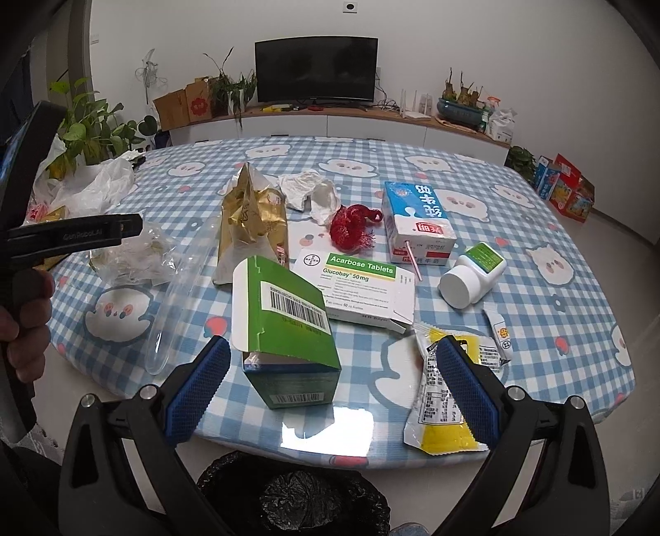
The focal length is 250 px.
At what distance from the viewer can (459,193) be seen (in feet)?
1.275

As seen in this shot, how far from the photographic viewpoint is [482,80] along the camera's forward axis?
42.39 inches

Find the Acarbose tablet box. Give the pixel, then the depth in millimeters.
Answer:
(363,289), 211 millimeters

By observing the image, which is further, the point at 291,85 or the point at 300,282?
the point at 291,85

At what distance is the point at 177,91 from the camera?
108.6cm

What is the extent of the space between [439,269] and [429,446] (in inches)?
7.20

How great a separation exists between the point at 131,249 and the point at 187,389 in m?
0.224

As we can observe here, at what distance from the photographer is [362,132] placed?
130.7 centimetres

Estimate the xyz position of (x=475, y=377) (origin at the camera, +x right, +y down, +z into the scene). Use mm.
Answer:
(50, 39, 76)

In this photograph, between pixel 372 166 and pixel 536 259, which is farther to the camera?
pixel 372 166

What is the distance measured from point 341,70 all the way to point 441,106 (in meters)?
0.636

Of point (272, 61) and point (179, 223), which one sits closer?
point (179, 223)

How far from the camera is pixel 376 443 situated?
14.5cm

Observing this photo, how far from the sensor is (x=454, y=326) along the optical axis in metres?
0.213

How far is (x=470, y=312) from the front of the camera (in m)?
0.224

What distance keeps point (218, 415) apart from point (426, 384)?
6.09 inches

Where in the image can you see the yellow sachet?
(446, 396)

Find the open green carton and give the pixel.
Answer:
(285,330)

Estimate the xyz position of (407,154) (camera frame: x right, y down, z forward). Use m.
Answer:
(0.154, -0.246, 0.498)

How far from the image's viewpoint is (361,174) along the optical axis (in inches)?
16.21
